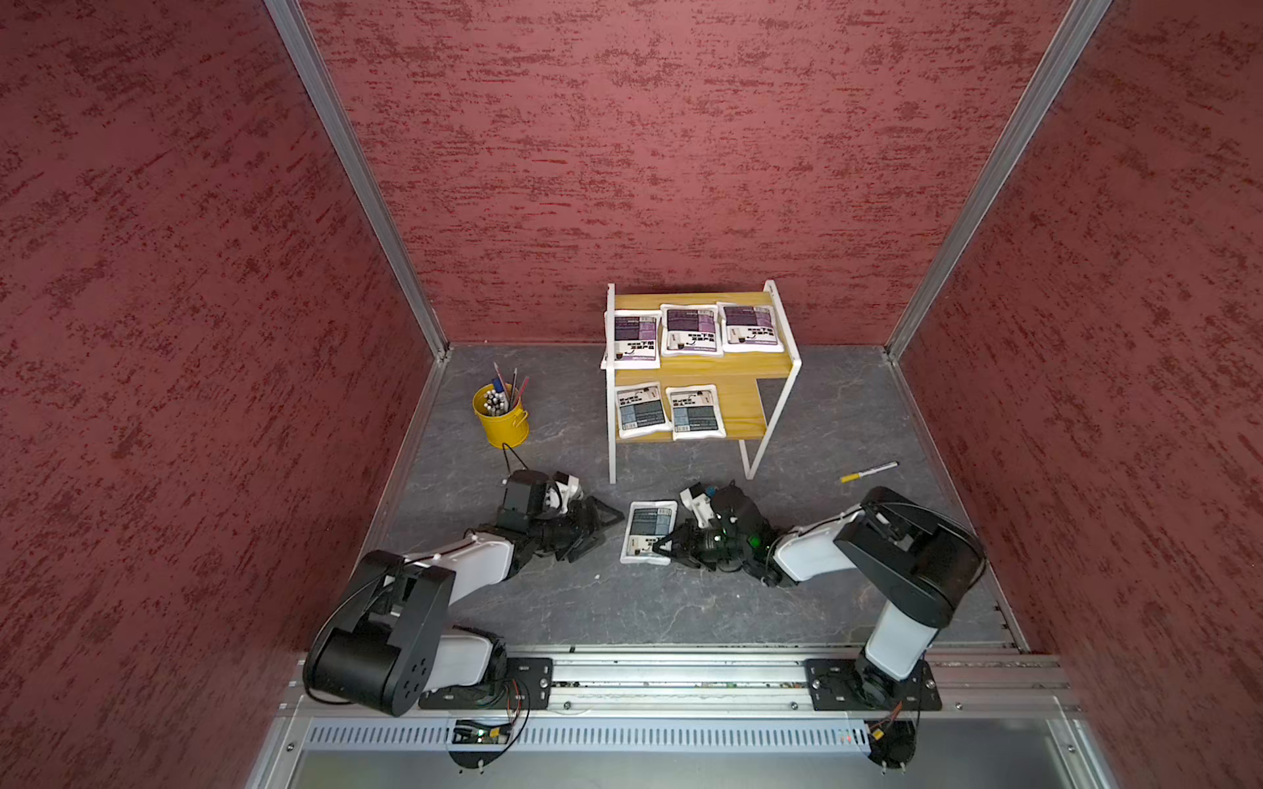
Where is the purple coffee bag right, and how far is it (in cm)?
(637, 331), 77.0 cm
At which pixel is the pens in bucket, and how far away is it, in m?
(502, 397), 1.000 m
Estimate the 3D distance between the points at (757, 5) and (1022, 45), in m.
0.438
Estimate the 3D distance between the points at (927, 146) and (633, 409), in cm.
73.2
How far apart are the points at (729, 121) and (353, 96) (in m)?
0.650
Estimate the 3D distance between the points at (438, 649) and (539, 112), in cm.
82.2
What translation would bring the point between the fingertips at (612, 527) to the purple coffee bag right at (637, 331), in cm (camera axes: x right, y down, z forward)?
4.7, -34.7, -10.7
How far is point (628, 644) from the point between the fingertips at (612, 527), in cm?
19.3
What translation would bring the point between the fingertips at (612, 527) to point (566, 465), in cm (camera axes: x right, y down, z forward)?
-10.8, -9.2, 13.9
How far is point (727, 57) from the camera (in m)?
0.766
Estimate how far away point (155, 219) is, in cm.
54.4
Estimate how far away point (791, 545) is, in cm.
65.4
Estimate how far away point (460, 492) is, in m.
0.964
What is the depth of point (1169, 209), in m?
0.617
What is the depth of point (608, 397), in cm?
75.8
